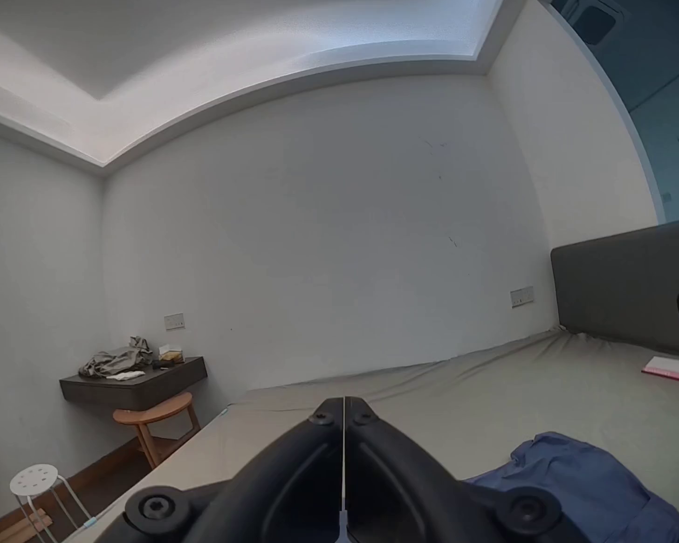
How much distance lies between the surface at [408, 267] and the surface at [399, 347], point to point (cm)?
Approximately 44.6 cm.
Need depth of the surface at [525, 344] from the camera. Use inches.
Roughly 47.4 in.
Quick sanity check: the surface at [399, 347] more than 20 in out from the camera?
yep
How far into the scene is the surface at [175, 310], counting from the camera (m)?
The surface at [175, 310] sits about 1.527 m away.
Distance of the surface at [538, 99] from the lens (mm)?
It's about 1051 mm away.
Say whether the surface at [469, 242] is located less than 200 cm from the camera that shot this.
yep
